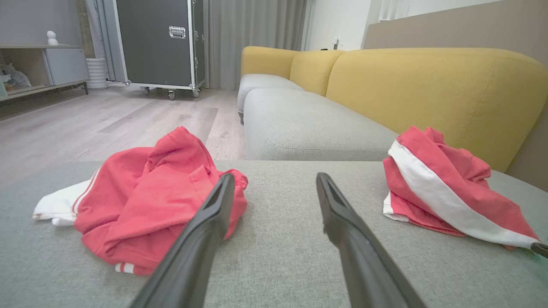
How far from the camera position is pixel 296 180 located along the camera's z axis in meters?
0.343

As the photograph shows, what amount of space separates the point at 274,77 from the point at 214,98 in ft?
2.776

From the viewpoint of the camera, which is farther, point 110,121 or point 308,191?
point 110,121

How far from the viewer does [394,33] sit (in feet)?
4.419

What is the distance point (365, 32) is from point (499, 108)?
1381mm

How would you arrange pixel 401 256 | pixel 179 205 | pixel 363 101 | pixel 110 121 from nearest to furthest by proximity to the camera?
pixel 179 205 < pixel 401 256 < pixel 363 101 < pixel 110 121

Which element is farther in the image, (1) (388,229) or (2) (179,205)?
(1) (388,229)

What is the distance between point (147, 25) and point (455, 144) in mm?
2566

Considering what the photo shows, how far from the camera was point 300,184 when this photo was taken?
13.00 inches

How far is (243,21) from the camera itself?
9.760 ft

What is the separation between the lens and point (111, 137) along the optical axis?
1.293 m

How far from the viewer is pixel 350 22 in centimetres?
182.6

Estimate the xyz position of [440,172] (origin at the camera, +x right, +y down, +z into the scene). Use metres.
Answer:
(0.206, 0.010, 0.255)

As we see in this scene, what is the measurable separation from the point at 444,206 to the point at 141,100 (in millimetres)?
2601

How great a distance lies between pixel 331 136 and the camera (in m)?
0.659

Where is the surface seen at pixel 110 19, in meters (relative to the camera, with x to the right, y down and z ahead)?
(-2.134, -1.886, 2.595)

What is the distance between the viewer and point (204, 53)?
2.898 m

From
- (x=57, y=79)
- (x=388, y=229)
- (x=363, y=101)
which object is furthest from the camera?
(x=57, y=79)

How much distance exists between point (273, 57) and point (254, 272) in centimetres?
270.8

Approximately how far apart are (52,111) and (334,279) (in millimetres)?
2388

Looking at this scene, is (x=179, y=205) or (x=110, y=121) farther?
(x=110, y=121)

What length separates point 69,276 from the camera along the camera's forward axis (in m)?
0.166

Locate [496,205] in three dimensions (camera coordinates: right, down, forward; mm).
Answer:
(255, 48, 229)
